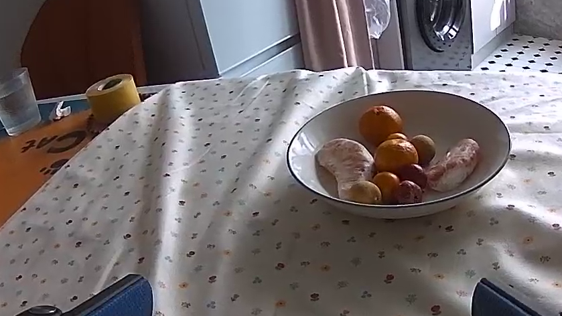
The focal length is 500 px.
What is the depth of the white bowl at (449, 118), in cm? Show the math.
Physical span: about 20.2 cm
Opposite edges: (290, 173), (509, 136)
Apparent span = sqrt((509 - 290)^2 + (173 - 136)^2) = 222 px
Depth = focal length * physical span / apparent span = 500 * 20.2 / 222 = 45.5 cm
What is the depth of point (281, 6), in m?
1.37
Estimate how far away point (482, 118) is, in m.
0.47
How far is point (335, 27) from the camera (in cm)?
143.7
